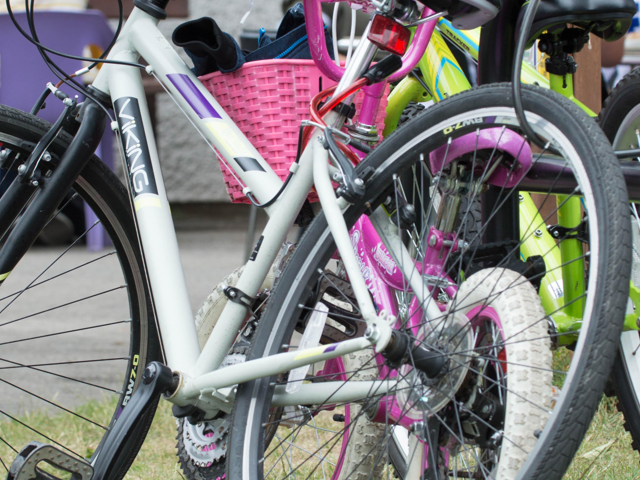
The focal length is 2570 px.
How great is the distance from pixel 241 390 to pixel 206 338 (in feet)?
2.76

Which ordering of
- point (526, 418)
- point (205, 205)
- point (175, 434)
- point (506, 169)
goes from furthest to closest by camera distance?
point (205, 205)
point (175, 434)
point (506, 169)
point (526, 418)

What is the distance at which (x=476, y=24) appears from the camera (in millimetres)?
3921

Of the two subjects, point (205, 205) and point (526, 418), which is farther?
point (205, 205)

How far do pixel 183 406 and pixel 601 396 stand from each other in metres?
1.29

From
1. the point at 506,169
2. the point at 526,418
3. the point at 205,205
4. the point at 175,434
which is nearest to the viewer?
the point at 526,418

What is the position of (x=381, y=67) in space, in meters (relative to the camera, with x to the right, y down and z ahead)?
(0.10, -0.28, 4.14)

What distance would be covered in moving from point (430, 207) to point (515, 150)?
14.7 inches

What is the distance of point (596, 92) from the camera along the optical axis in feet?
22.8

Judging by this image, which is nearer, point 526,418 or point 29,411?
point 526,418

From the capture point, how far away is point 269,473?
4386 millimetres

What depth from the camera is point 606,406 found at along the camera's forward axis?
6.09 meters

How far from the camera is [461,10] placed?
153 inches

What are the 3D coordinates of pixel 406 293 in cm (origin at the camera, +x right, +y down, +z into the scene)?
(13, 8, 393)

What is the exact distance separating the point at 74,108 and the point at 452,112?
1.06 meters

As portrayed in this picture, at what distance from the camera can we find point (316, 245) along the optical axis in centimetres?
410

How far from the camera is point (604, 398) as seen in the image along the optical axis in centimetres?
594

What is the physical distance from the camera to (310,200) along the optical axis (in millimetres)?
4309

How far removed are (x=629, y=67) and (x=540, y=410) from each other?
755 centimetres

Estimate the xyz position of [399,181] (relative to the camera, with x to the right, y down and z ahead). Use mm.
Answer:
(122, -90, 3973)

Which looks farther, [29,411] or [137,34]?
[29,411]

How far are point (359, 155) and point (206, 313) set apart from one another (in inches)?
29.7

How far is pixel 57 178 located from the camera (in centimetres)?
450
